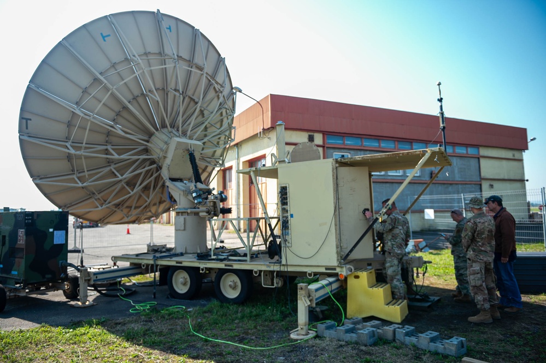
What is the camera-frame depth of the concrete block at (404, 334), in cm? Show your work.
Edge pixels: (395, 333), (415, 333)
True size parallel to the image plane ~ 28.9 cm
Size in pixels = 415 - 395 = 20 px
Focal length ~ 370 px
Distance = focal length * true size / size in pixels = 370 * 28.9 / 20 = 534.6 cm
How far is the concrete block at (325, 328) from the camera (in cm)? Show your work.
Edge pixels: (316, 326), (336, 326)
True size parallel to the image plane ~ 30.9 cm
Size in pixels = 336 - 316 = 20 px
Distance = focal length * true size / size in pixels = 370 * 30.9 / 20 = 571.6 cm
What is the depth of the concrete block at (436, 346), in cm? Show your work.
Edge pixels: (428, 349), (445, 349)
True size parallel to the image plane ~ 21.9 cm
Size in pixels = 445 - 428 = 17 px
Distance = focal length * true size / size in pixels = 370 * 21.9 / 17 = 476.6 cm
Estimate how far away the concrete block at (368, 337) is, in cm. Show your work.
Edge pixels: (356, 336), (377, 336)
True size parallel to the image plane ~ 29.4 cm
Size in pixels = 377 - 356 = 21 px
Distance = focal length * true size / size in pixels = 370 * 29.4 / 21 = 518.0 cm
